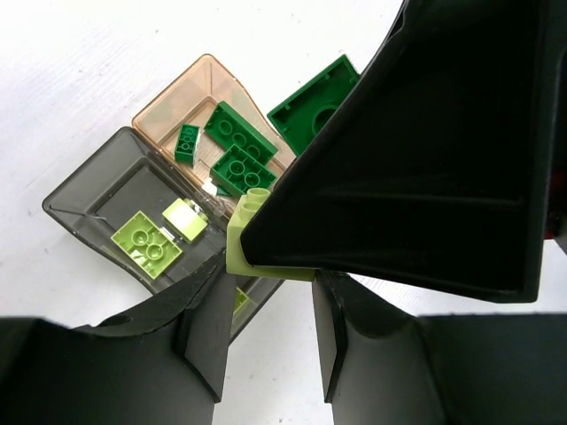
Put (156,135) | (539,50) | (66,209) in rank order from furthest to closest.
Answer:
1. (156,135)
2. (66,209)
3. (539,50)

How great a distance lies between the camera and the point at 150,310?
81 mm

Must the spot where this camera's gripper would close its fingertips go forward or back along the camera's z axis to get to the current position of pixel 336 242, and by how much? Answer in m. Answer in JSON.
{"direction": "back", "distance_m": 0.047}

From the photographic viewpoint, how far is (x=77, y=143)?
29.3 cm

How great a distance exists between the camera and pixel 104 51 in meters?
0.303

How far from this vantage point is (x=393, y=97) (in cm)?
7.9

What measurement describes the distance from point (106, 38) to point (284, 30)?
0.163 metres

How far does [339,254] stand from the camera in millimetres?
104

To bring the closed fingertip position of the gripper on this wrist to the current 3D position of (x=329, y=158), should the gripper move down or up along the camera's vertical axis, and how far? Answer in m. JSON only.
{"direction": "up", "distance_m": 0.032}

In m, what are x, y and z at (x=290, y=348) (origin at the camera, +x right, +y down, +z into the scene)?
(0.004, 0.120, 0.317)

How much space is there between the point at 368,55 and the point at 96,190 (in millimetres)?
289

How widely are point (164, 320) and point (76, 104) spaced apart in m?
0.294

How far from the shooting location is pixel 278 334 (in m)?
0.316

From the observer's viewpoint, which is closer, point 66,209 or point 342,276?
point 342,276

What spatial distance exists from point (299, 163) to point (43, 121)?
0.292 m

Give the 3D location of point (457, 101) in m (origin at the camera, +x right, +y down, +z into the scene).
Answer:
(0.037, -0.025, 0.075)

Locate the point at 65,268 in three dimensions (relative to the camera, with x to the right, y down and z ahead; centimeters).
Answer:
(-18.3, 4.2, 28.4)

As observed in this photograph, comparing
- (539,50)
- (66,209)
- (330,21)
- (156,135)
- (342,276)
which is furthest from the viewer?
(330,21)

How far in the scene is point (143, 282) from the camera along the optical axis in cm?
25.9

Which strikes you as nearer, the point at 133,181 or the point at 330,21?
the point at 133,181

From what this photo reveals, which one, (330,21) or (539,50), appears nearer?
(539,50)

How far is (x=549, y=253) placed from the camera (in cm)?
38.3

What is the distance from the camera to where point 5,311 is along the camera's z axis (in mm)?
274

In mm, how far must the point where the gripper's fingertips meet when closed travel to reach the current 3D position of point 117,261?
154

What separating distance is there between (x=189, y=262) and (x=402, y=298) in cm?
20.8

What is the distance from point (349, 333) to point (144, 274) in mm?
242

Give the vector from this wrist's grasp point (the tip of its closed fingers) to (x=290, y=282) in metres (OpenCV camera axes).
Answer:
(0.010, 0.044, 0.172)
